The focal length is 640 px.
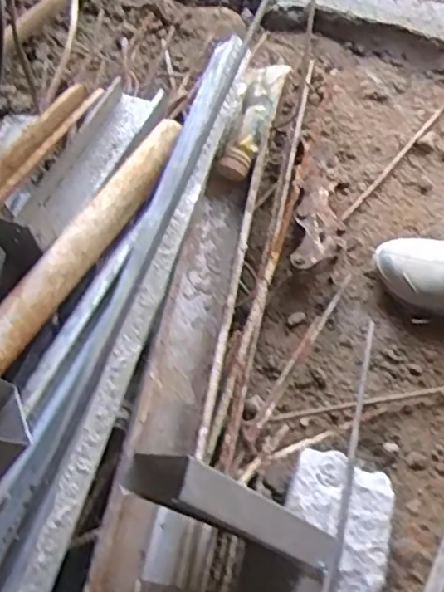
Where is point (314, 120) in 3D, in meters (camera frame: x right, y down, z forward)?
(0.146, -0.278, 1.002)

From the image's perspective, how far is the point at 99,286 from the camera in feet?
2.28

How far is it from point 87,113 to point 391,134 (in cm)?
49.4

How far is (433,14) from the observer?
1098 mm

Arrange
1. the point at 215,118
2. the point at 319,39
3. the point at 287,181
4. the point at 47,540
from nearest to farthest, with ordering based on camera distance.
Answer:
the point at 47,540, the point at 215,118, the point at 287,181, the point at 319,39

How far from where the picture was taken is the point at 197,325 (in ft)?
2.38

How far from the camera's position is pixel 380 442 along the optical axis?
31.67 inches

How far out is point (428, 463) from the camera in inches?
31.26

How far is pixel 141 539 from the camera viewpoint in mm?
625

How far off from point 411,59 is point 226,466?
0.77m

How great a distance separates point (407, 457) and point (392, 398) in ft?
0.24

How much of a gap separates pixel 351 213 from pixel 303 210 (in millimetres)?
97

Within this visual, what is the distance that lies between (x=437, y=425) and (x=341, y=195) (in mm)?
340

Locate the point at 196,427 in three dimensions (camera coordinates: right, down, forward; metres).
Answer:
(-0.028, 0.136, 0.685)

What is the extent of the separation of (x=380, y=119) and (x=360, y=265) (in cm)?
28.8

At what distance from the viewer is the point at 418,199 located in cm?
97.2

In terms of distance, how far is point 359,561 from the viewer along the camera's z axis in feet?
2.15

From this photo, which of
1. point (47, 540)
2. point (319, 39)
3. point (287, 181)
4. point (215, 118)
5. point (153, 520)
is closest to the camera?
point (47, 540)

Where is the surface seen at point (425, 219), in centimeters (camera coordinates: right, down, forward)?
(30.1, -11.5, 95.9)

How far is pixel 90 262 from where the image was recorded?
721mm

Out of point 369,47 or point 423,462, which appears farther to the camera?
point 369,47

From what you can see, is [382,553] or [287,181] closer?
[382,553]

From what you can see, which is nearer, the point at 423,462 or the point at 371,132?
the point at 423,462
